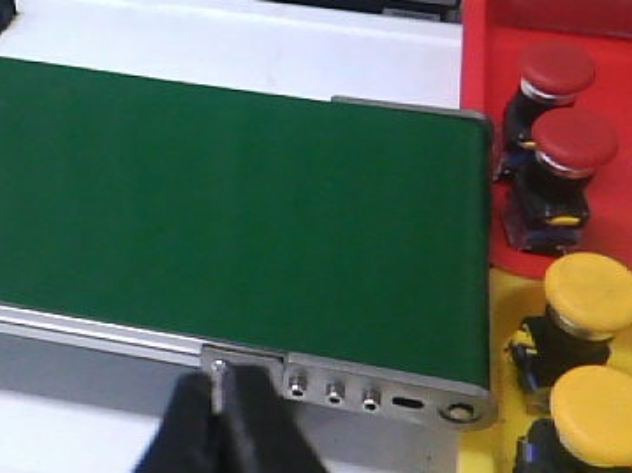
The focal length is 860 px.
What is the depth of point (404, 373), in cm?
32.8
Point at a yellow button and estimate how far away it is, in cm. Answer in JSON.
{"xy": [606, 415], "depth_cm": 30.8}
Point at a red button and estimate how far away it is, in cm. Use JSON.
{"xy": [576, 138], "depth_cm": 40.2}
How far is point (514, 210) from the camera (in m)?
0.45
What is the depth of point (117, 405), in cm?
39.8
